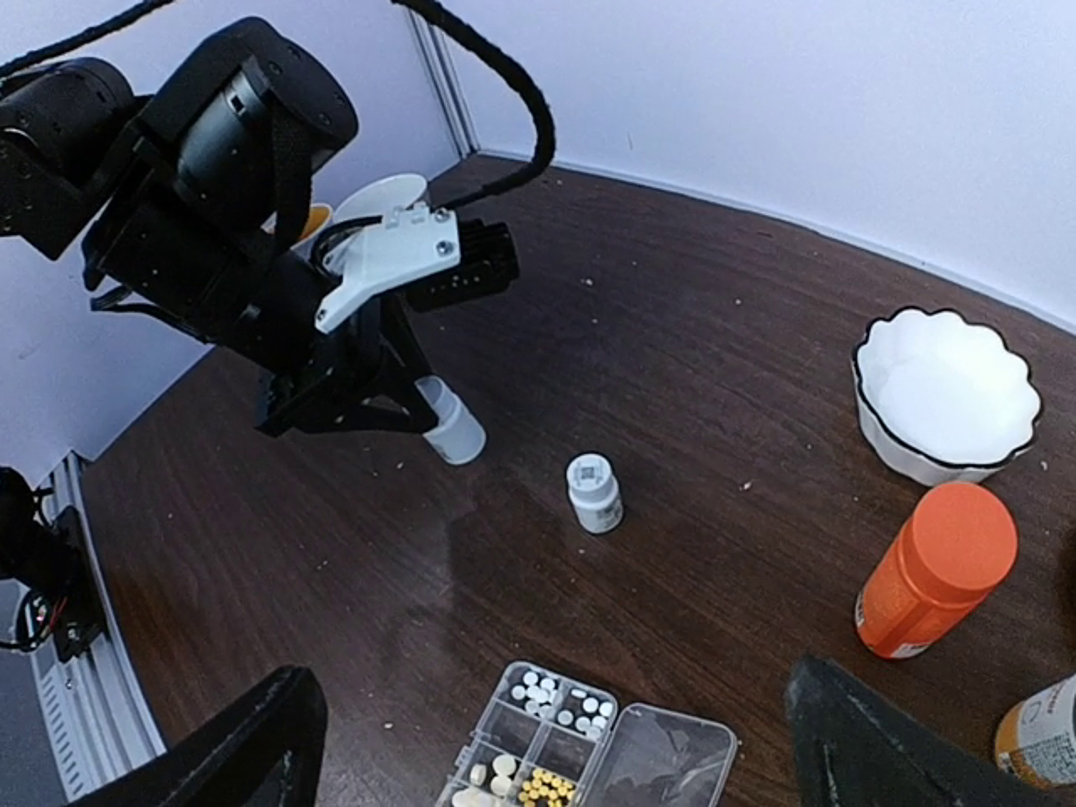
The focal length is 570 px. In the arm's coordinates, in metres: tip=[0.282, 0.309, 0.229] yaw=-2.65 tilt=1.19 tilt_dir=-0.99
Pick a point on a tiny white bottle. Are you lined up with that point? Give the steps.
Tiny white bottle: pixel (592, 483)
Spot straight below the gripper: (644, 788)
Error right in the picture ≈ -0.012 m
Error up in the picture ≈ 0.163 m
Picture right, in the arm's axes = (cos(yaw), sin(yaw)) = (cos(-2.65), sin(-2.65)) = (-0.882, -0.472)
Picture up, in the arm's axes = (-sin(yaw), cos(yaw)) = (0.472, -0.882)
Move = error right × picture right + error up × picture up = -0.012 × (-0.882, -0.472) + 0.163 × (0.472, -0.882) = (0.088, -0.138) m
Target = tip + move = (0.282, 0.309) + (0.088, -0.138) = (0.370, 0.171) m
Length of the move = √(0.088² + (-0.138)²) = 0.164 m
Lined up (within 0.02 m)? 0.164 ≥ 0.02, so no
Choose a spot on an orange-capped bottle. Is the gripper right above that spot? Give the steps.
Orange-capped bottle: pixel (950, 555)
Spot straight below the gripper: (644, 788)
Error right in the picture ≈ 0.141 m
Error up in the picture ≈ 0.057 m
Picture right, in the arm's axes = (cos(yaw), sin(yaw)) = (cos(-2.65), sin(-2.65)) = (-0.882, -0.472)
Picture up, in the arm's axes = (-sin(yaw), cos(yaw)) = (0.472, -0.882)
Move = error right × picture right + error up × picture up = 0.141 × (-0.882, -0.472) + 0.057 × (0.472, -0.882) = (-0.097, -0.117) m
Target = tip + move = (0.282, 0.309) + (-0.097, -0.117) = (0.185, 0.192) m
Length of the move = √((-0.097)² + (-0.117)²) = 0.152 m
Lined up (within 0.02 m)? 0.152 ≥ 0.02, so no
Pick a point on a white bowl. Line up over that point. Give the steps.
White bowl: pixel (950, 404)
Spot straight below the gripper: (644, 788)
Error right in the picture ≈ 0.245 m
Error up in the picture ≈ 0.203 m
Picture right, in the arm's axes = (cos(yaw), sin(yaw)) = (cos(-2.65), sin(-2.65)) = (-0.882, -0.472)
Picture up, in the arm's axes = (-sin(yaw), cos(yaw)) = (0.472, -0.882)
Move = error right × picture right + error up × picture up = 0.245 × (-0.882, -0.472) + 0.203 × (0.472, -0.882) = (-0.120, -0.295) m
Target = tip + move = (0.282, 0.309) + (-0.120, -0.295) = (0.162, 0.014) m
Length of the move = √((-0.120)² + (-0.295)²) = 0.318 m
Lined up already (within 0.02 m)? 0.318 ≥ 0.02, so no
